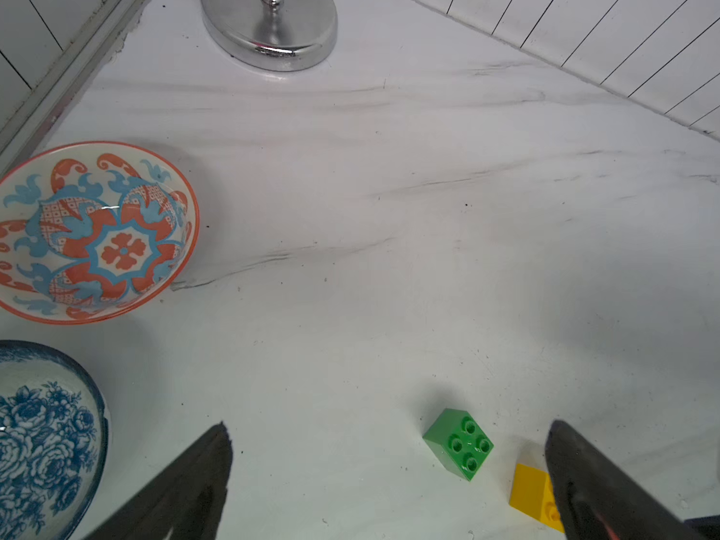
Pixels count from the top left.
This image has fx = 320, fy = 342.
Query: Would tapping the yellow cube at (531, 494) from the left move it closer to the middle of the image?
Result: no
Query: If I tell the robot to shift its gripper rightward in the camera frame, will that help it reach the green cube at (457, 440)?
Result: yes
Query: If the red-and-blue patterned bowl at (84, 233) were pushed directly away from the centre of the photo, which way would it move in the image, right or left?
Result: left
